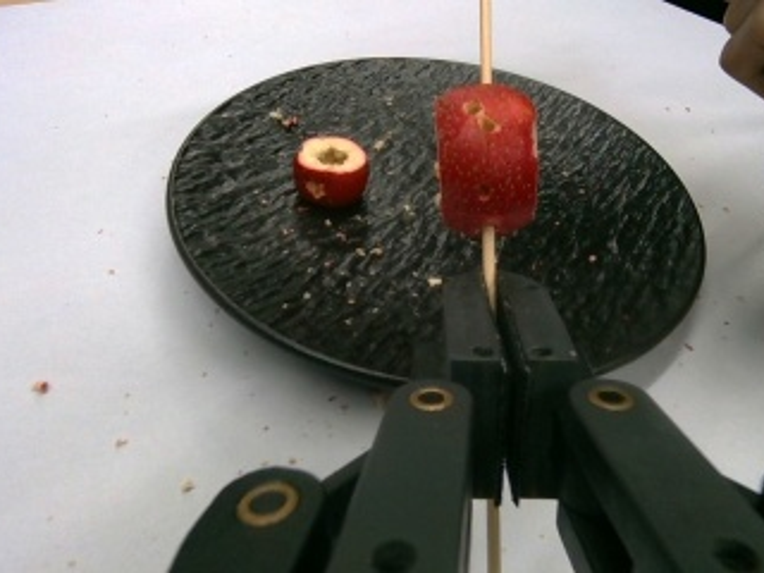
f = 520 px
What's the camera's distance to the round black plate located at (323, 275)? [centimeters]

About 17.6 centimeters.

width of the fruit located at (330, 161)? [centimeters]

About 2.8 centimeters.

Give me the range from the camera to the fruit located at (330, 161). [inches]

About 8.2 inches.

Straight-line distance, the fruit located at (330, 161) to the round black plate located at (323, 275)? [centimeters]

About 5.6 centimeters.

